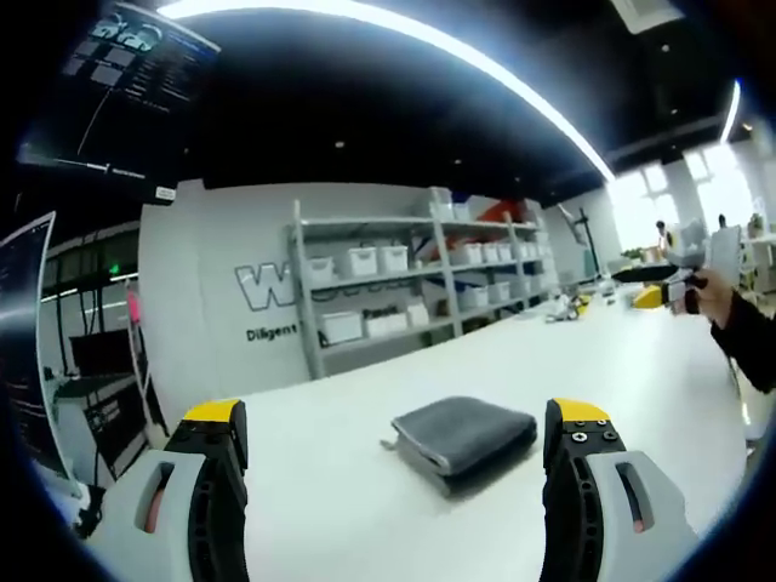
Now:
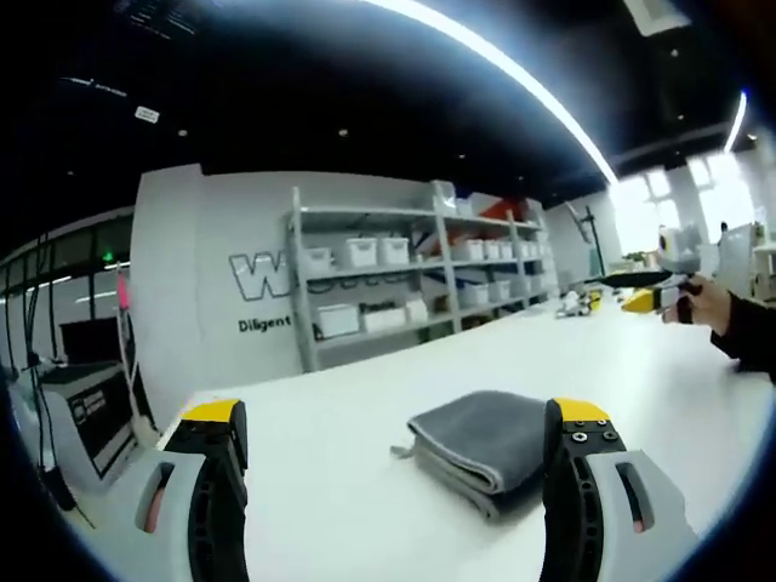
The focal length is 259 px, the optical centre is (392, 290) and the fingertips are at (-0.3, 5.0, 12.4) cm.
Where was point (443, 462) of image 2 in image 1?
[415, 452]
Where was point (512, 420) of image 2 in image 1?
[470, 420]
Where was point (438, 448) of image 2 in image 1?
[411, 441]
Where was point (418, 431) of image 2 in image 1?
[400, 429]
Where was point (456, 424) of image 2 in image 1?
[428, 424]
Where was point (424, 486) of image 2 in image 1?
[403, 472]
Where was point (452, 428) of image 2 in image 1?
[425, 427]
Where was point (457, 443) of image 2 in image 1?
[425, 437]
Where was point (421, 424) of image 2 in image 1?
[401, 424]
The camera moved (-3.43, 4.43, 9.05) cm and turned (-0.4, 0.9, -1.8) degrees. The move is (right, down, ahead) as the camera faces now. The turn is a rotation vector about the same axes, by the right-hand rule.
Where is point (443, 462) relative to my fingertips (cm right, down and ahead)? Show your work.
Match in image 1: (415, 452)
Lens distortion: too large to triangulate
Depth ≈ 22.5 cm
Right of the camera ≈ 5.3 cm
Down from the camera ≈ 18.1 cm
Offset = (right, down, depth) − fingertips = (5.3, 18.1, 22.5) − (-0.3, 5.0, 12.4) = (5.6, 13.1, 10.1) cm
Would closing now pinch that exact spot? no
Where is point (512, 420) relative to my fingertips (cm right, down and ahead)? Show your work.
Match in image 1: (470, 420)
Lens distortion: too large to triangulate
Depth ≈ 24.6 cm
Right of the camera ≈ 13.7 cm
Down from the camera ≈ 14.8 cm
Offset = (right, down, depth) − fingertips = (13.7, 14.8, 24.6) − (-0.3, 5.0, 12.4) = (14.0, 9.8, 12.2) cm
Would closing now pinch that exact spot? no
